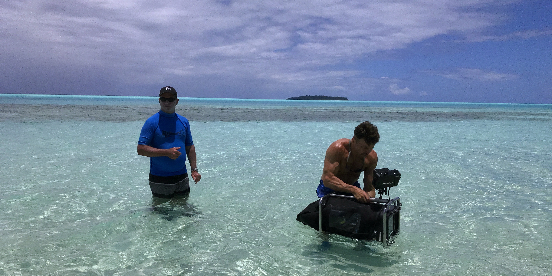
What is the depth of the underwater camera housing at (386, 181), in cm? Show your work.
Opposite edges: (381, 168), (381, 198)
Physical size ~ 28.5 cm
Size in pixels = 198 - 168 = 30 px
Focal length ~ 360 px
Depth = focal length * physical size / size in pixels = 360 * 28.5 / 30 = 342.0 cm
